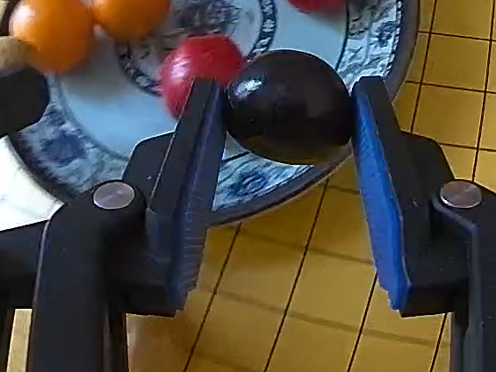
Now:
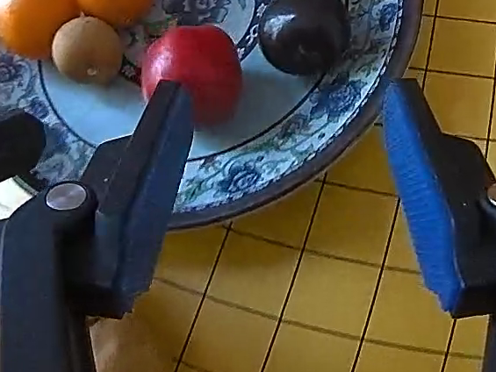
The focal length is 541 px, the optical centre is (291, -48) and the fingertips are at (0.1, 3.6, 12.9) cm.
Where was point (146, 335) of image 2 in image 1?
[162, 326]
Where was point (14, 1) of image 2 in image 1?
[32, 16]
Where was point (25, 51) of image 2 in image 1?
[43, 63]
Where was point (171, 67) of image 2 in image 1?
[188, 75]
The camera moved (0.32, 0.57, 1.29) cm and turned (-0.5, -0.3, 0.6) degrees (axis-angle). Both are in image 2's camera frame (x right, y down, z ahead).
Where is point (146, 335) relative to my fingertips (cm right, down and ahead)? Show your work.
Same point in image 1: (162, 326)
Lens distortion: too large to triangulate
Depth ≈ 11.3 cm
Right of the camera ≈ -3.8 cm
Down from the camera ≈ 10.1 cm
From the fingertips = (right, down, depth) - fingertips = (-3.8, 10.1, 11.3) - (0.1, 3.6, 12.9) = (-3.9, 6.5, -1.6) cm
Between the fingers? no
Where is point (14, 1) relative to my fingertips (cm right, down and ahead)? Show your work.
Same point in image 1: (32, 16)
Lens distortion: too large to triangulate
Depth ≈ 17.8 cm
Right of the camera ≈ -10.1 cm
Down from the camera ≈ 1.8 cm
From the fingertips = (right, down, depth) - fingertips = (-10.1, 1.8, 17.8) - (0.1, 3.6, 12.9) = (-10.2, -1.8, 4.9) cm
Between the fingers? no
